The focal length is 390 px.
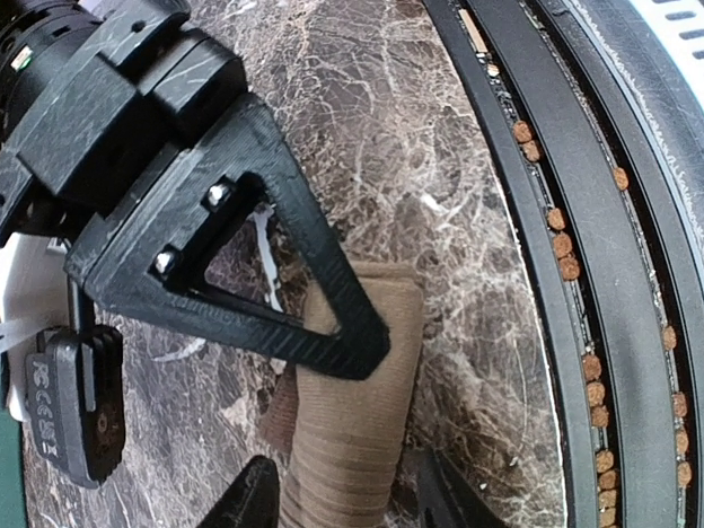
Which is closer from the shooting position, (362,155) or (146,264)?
(146,264)

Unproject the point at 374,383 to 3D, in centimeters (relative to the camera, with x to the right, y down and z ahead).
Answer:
(0.6, 3.4, 10.8)

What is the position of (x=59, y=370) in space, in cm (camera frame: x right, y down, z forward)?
(-8.2, 3.0, 8.4)

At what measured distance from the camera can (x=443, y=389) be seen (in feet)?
0.403

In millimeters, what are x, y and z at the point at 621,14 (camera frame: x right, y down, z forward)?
(113, -104, 111)

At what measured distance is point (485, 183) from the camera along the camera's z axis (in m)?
0.130

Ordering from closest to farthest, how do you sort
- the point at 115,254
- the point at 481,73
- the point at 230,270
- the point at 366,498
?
the point at 115,254 < the point at 366,498 < the point at 481,73 < the point at 230,270

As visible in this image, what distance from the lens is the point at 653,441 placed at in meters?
0.090

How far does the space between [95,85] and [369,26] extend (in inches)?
5.70

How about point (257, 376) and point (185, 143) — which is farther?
point (257, 376)

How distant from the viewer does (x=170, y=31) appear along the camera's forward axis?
63mm

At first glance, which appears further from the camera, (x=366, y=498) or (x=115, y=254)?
(x=366, y=498)

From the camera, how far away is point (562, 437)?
10.4 cm

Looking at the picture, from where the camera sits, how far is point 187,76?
0.218ft

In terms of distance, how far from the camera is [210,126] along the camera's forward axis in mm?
82

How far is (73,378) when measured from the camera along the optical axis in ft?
0.278

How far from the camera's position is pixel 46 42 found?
0.232 feet

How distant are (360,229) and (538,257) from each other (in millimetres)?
66

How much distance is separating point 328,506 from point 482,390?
0.061 meters

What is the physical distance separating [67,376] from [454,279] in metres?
0.125

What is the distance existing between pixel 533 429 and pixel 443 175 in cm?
9.3

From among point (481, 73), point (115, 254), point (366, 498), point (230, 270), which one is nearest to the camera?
point (115, 254)

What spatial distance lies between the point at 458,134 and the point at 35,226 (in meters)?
0.138
